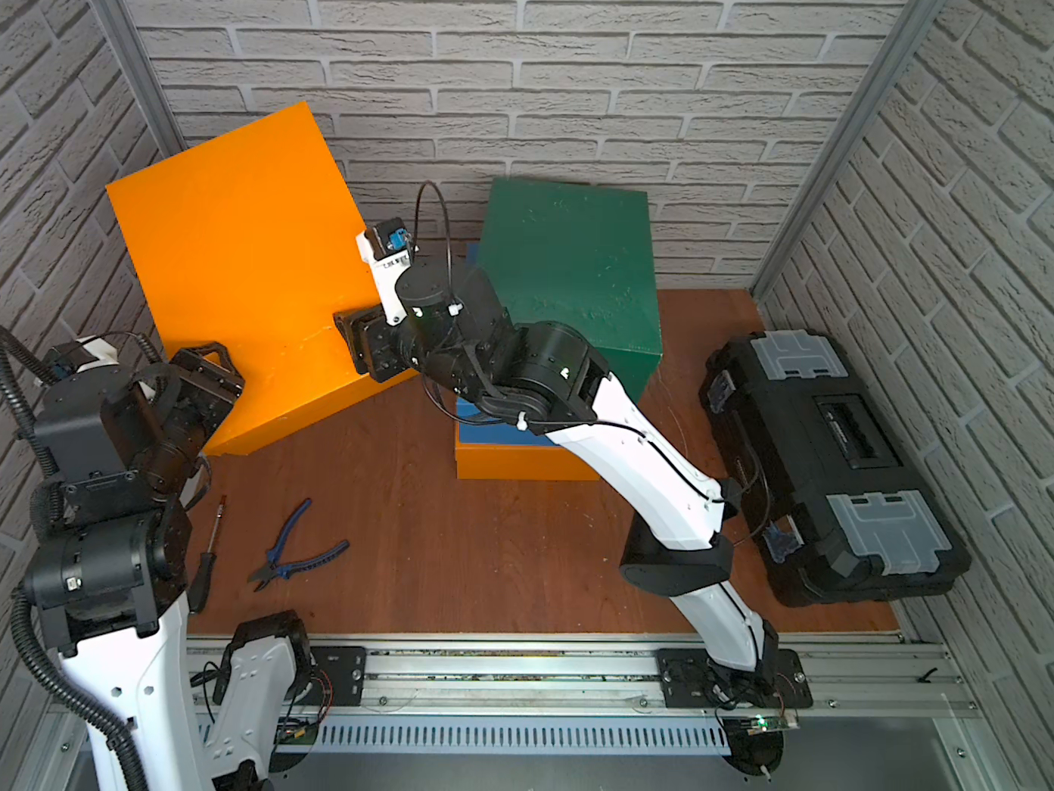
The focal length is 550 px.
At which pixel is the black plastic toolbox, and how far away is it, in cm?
(829, 500), 73.9 cm
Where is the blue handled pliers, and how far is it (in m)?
(270, 568), 0.837 m
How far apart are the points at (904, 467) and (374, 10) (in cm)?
101.6
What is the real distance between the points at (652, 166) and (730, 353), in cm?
39.0
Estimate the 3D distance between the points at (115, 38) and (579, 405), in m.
0.898
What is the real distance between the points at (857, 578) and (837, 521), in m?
0.070
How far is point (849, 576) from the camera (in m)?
0.693
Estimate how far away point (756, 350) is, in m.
0.901
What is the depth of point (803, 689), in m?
0.750
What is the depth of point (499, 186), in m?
0.889
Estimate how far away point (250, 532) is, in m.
0.880
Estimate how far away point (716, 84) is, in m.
0.922
